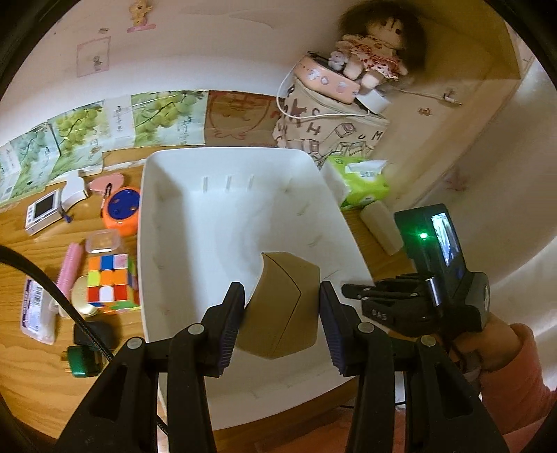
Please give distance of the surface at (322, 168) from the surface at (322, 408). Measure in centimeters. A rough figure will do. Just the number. 41
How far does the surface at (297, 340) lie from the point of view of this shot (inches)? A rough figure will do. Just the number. 4
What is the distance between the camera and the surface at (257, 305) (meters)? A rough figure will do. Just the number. 0.11
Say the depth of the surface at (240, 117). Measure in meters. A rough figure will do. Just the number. 0.41
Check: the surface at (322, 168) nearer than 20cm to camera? nope
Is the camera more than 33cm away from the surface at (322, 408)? nope
